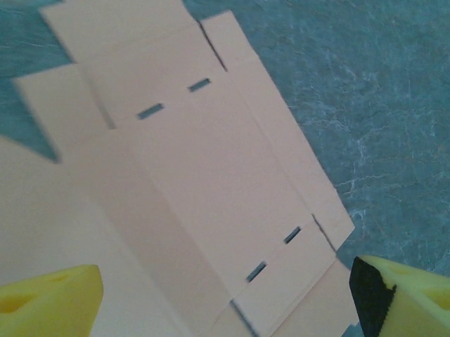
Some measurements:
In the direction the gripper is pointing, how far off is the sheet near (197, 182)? Estimated 4.3 in.
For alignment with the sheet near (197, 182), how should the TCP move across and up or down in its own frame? Aligning the claw with the sheet near (197, 182) in the tool frame takes 0.8 in to the left and 1.0 in down.
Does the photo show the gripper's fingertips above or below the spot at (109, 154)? In the photo, the gripper's fingertips are below the spot at (109, 154).
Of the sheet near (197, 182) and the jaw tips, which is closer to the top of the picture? The sheet near (197, 182) is nearer the top of the picture than the jaw tips.
